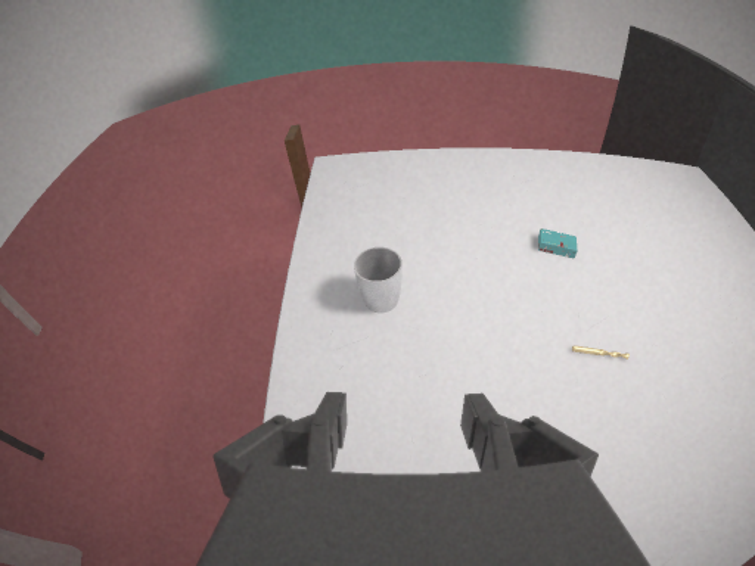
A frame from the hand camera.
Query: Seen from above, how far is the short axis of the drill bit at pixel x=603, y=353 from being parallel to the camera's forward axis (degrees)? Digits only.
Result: 16
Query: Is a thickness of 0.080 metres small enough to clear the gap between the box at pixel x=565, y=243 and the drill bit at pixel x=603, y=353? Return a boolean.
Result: true
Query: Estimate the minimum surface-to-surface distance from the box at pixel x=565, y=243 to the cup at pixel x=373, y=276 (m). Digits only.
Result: 0.187
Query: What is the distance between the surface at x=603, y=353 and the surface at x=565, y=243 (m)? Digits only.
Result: 0.150
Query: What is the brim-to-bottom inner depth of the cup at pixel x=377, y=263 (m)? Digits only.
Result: 0.054
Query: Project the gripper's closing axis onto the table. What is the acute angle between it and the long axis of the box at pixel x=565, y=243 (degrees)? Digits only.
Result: 17
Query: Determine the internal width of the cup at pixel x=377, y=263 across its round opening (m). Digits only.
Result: 0.043
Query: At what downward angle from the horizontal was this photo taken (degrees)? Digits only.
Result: 50
